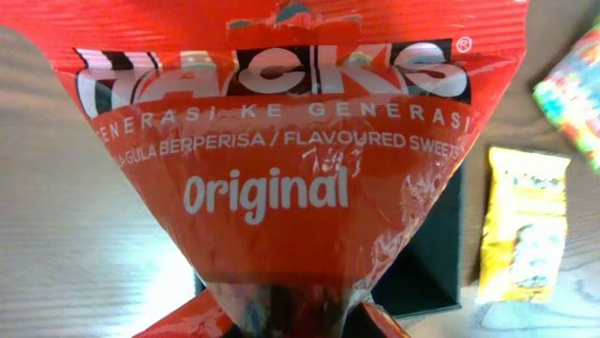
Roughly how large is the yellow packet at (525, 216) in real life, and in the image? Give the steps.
True size ≈ 16.1 cm
Edge pixels: (518, 299), (531, 152)
Size in pixels = √((531 - 518)² + (299 - 152)²) = 148 px
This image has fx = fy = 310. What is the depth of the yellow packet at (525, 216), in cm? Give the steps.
Depth = focal length × true size / size in pixels = 310 × 16.1 / 148 = 33.7 cm
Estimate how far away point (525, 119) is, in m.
0.344
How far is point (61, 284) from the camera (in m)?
0.221
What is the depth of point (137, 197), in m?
0.232
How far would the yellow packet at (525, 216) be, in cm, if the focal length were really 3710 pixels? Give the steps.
Depth = focal length × true size / size in pixels = 3710 × 16.1 / 148 = 403.6 cm
